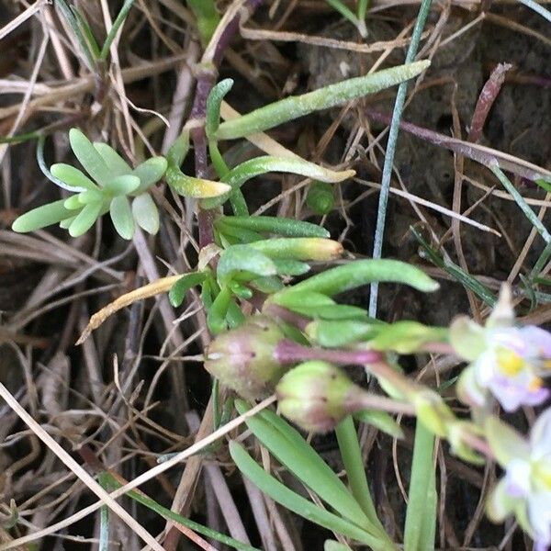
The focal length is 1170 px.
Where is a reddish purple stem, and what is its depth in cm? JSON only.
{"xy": [487, 100], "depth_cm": 13.2}
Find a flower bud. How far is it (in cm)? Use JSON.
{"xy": [317, 396], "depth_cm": 9.8}
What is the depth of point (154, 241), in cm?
14.6
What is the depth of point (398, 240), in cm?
14.1
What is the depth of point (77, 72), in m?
0.151
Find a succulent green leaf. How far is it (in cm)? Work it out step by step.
Location: (317, 101)
Edges: (216, 134), (429, 62)
Apparent span = √((429 − 216)² + (134 − 62)²) = 225 px
Actual span ≈ 2.4 cm
Distance = focal length × actual span / apparent span = 1170 × 2.4 / 225 = 12.5 cm
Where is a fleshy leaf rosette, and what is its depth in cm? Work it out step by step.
Location: (98, 191)
Edges: (14, 222), (163, 174)
Apparent span = √((163 − 14)² + (222 − 174)²) = 157 px
Actual span ≈ 1.7 cm
Distance = focal length × actual span / apparent span = 1170 × 1.7 / 157 = 12.7 cm
